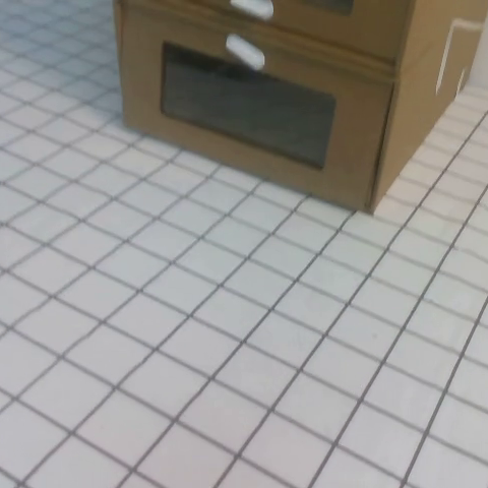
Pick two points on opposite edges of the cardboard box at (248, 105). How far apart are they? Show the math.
Real size ≈ 36.2 cm
Endpoints: (124, 105), (447, 105)
Size in the image = 447 - 124 = 323 px
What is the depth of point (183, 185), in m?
0.588
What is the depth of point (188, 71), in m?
0.581
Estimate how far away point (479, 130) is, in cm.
72.4
